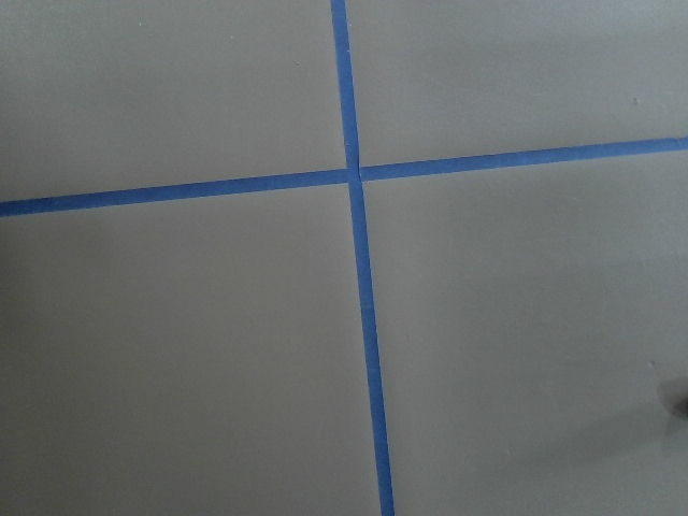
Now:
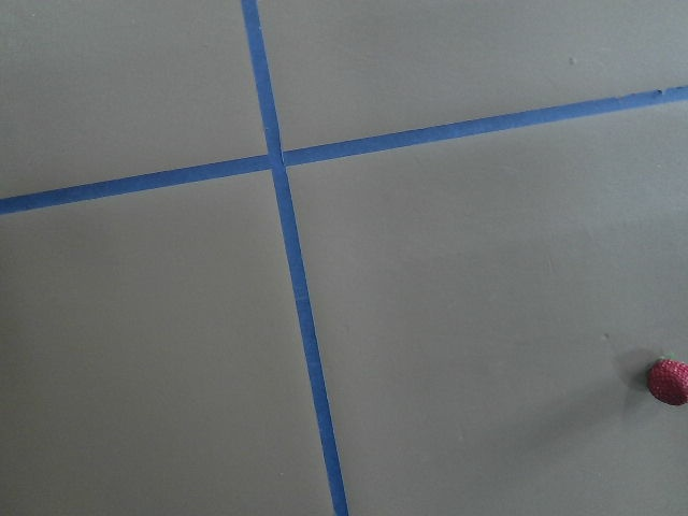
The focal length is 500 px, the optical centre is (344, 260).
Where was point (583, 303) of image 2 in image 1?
[632, 330]
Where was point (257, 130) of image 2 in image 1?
[338, 145]
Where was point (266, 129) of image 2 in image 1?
[346, 145]
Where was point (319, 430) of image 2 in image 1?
[374, 434]
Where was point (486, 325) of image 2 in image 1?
[539, 344]
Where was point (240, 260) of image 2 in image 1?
[312, 266]
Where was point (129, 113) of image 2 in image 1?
[221, 121]
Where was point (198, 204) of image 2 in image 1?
[277, 211]
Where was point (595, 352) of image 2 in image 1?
[641, 378]
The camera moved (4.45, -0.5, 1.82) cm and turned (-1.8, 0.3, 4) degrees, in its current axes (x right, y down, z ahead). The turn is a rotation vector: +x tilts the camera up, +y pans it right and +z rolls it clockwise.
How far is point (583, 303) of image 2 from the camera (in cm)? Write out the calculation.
Match in image 1: (632, 330)
Lens distortion: small
Corrected for the turn = (632, 330) rotated by (1.8, -0.3, -4) degrees = (631, 294)
Parallax in x = 631 - 583 = 48 px
Pixels from centre = 631 - 344 = 287 px
Depth = (focal length * move right - pixels from centre * move ahead) / parallax = (500 * 4.45 - 287 * 1.82) / 48 = (2225 - 522.34) / 48 = 1702.66 / 48 = 35.5 cm
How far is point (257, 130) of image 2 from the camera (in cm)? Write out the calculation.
Match in image 1: (338, 145)
Lens distortion: small
Corrected for the turn = (338, 145) rotated by (1.8, -0.3, -4) degrees = (327, 129)
Parallax in x = 327 - 257 = 70 px
Pixels from centre = 327 - 344 = -17 px
Depth = (focal length * move right - pixels from centre * move ahead) / parallax = (500 * 4.45 - (-17) * 1.82) / 70 = (2225 - (-30.94)) / 70 = 2255.94 / 70 = 32.2 cm
